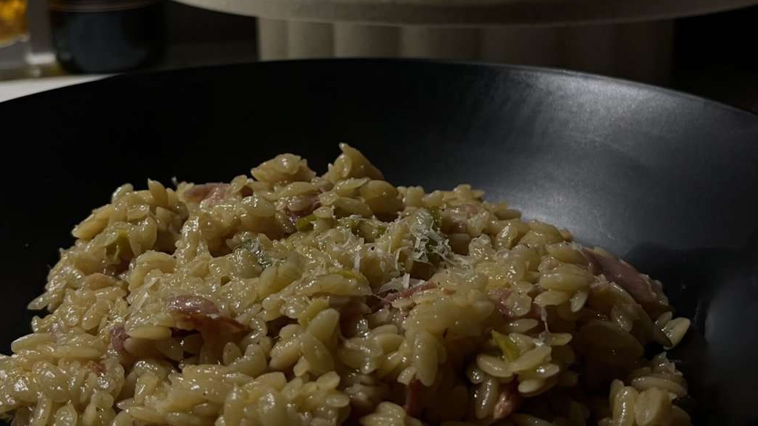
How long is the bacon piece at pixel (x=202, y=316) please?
2.1 cm
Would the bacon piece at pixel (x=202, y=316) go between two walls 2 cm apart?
Yes
